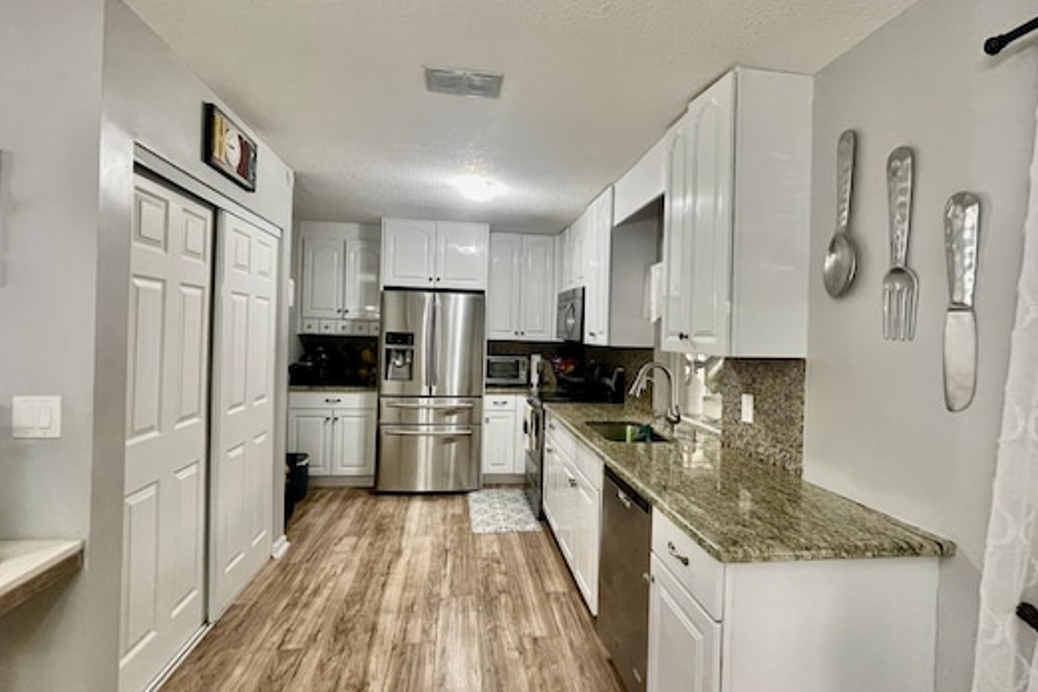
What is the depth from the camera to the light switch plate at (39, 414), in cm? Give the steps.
Opposite edges: (11, 417), (61, 417)
True size across the view ≈ 14.5 cm
Size in the image = 61 - 11 = 50 px
Focal length ≈ 550 px
Depth = focal length · true size / size in the image = 550 · 14.5 / 50 = 159.5 cm
